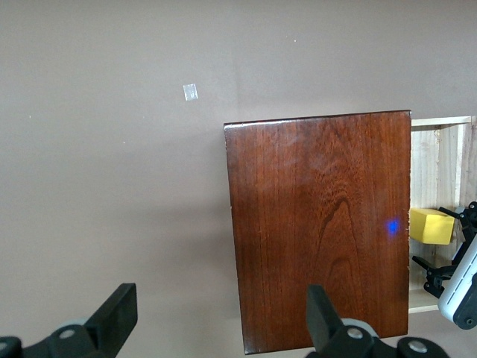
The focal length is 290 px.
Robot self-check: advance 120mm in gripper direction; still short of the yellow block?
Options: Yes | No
Yes
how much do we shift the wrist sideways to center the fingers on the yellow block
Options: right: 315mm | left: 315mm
right: 315mm
